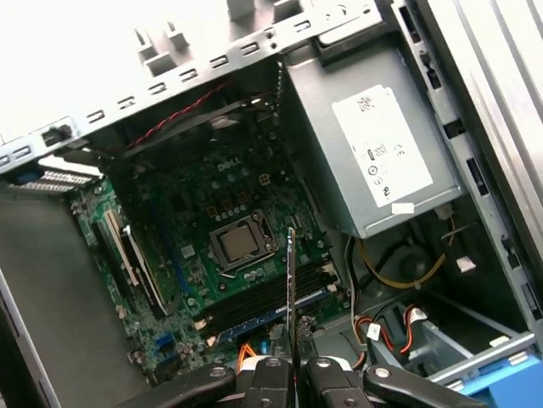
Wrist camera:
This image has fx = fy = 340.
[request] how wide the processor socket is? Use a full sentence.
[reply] The processor socket is roughly 4.8 centimetres across.
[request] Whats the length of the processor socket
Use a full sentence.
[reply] Lengthwise, the processor socket comes in at around 7.1 centimetres.
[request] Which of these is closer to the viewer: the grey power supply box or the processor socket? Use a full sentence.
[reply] The grey power supply box and the processor socket differ in depth, and the closer of them is the grey power supply box.
